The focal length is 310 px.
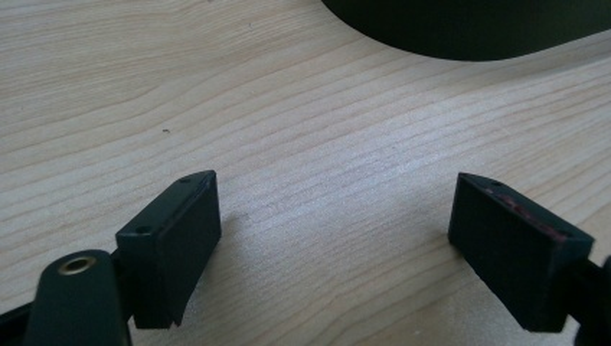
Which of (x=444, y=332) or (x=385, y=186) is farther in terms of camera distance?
(x=385, y=186)

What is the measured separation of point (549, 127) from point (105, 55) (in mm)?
201

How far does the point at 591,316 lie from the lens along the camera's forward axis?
0.187 ft

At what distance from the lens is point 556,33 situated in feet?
0.47

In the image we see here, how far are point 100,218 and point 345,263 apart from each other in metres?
0.09

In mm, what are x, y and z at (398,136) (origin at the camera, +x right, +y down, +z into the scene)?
(38, -15, 128)

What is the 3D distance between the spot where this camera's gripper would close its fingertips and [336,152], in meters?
0.02

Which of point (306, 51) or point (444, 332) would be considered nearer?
point (444, 332)

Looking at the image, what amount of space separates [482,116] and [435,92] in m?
0.02

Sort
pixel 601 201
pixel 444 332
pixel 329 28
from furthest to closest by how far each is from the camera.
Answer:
1. pixel 329 28
2. pixel 601 201
3. pixel 444 332

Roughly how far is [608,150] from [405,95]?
8.4cm

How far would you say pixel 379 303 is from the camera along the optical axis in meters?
0.10

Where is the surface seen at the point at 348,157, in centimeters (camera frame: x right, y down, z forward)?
(1.7, -0.6, 12.3)

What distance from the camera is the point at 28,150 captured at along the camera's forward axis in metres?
0.12

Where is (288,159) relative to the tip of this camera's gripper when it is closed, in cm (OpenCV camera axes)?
(-1.6, -1.3, 0.8)

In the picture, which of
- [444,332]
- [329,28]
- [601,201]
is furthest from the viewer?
[329,28]

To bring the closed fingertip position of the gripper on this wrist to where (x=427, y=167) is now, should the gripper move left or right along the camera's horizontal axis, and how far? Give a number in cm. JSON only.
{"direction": "right", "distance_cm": 3.8}

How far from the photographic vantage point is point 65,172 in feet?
0.38

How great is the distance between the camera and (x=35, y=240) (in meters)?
0.10

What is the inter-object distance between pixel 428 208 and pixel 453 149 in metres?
0.03

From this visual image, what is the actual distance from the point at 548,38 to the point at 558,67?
1.5cm

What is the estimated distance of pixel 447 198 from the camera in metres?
0.12

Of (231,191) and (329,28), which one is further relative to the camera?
(329,28)

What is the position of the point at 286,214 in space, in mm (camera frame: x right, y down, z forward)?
(-7, 15, 112)

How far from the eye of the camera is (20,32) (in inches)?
5.94

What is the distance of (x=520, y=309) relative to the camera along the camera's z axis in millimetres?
65

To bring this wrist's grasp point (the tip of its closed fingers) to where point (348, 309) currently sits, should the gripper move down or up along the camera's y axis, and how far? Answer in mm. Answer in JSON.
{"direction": "down", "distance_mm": 35}
